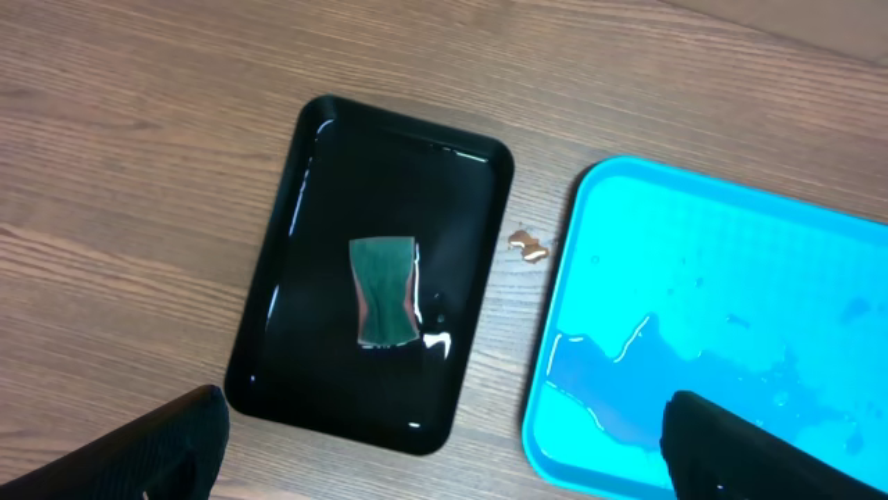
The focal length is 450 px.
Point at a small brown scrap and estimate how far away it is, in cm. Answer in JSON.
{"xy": [527, 249], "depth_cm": 42.3}
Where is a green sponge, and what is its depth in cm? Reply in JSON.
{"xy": [382, 289], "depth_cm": 38.5}
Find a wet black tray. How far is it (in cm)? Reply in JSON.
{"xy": [300, 209], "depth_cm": 40.8}
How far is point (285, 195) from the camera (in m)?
0.394
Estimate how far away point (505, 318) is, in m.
0.418
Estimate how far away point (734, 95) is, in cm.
44.7
